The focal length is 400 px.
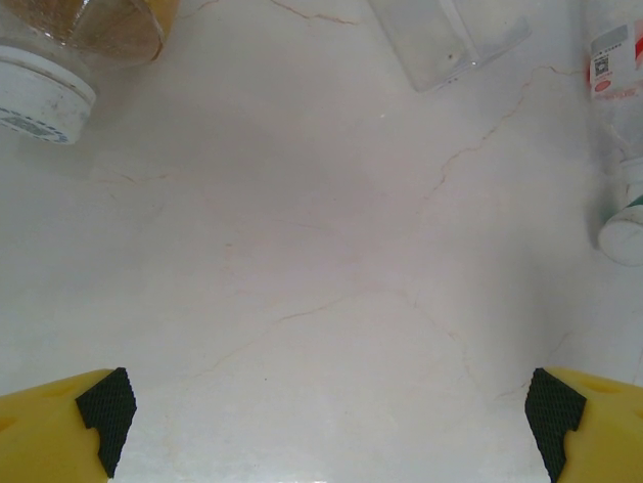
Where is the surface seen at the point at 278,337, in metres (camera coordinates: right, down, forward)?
(-0.021, 0.047, 0.197)

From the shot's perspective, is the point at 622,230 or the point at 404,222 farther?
the point at 622,230

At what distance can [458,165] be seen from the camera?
0.860 ft

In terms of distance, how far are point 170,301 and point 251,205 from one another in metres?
0.058

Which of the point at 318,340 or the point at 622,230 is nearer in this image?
the point at 318,340

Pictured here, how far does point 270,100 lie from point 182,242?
0.083m

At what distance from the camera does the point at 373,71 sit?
0.234m

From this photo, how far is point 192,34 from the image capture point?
18.6 centimetres

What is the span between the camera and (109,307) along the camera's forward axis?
0.164 metres

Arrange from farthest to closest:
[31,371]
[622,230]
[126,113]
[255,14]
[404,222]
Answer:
[622,230] → [404,222] → [255,14] → [126,113] → [31,371]

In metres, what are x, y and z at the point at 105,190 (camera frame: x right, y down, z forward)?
(-0.090, -0.021, 0.166)

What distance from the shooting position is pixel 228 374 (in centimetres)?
18.5

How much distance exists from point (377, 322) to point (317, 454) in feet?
0.244

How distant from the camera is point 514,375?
0.275m

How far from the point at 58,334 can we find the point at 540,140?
0.328 m

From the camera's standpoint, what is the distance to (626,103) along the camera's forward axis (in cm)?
31.0

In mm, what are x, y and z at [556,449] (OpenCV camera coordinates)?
(49, 43, 83)

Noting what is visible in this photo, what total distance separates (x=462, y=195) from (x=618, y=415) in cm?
20.9

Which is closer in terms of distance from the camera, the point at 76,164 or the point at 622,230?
the point at 76,164

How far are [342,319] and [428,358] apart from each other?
65mm

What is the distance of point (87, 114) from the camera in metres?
0.134

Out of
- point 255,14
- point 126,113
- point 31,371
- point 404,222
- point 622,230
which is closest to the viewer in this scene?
point 31,371

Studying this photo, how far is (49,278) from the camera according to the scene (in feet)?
0.508
